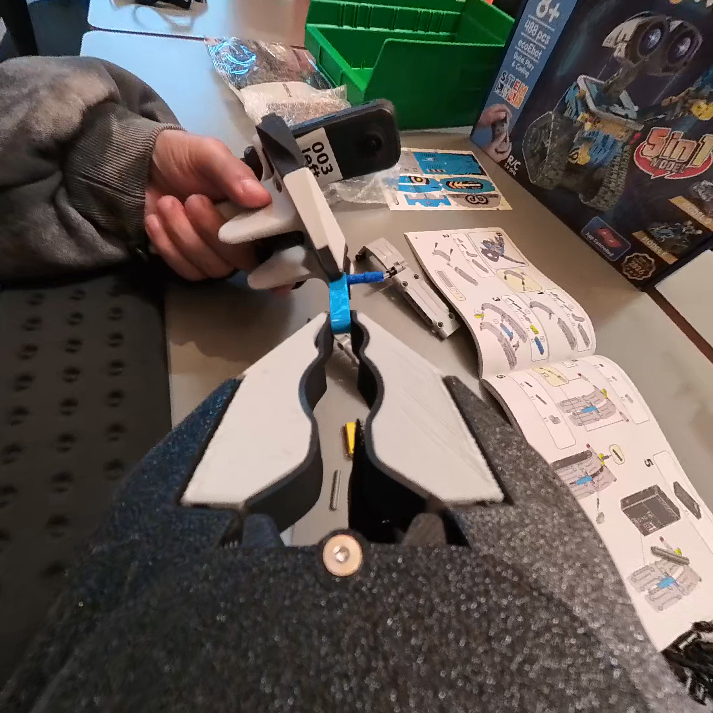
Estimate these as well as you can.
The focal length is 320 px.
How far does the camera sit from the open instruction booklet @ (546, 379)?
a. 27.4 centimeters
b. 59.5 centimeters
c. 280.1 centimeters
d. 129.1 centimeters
a
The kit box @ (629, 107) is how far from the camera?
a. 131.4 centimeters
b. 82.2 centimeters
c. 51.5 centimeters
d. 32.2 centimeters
d
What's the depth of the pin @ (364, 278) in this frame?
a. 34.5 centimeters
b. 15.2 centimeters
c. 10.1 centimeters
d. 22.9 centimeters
b
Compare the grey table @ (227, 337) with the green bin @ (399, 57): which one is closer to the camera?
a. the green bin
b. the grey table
b
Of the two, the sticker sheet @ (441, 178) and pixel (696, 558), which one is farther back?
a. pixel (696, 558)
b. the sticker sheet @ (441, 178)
b
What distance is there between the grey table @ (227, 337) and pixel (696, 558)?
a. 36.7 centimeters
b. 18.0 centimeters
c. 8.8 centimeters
a
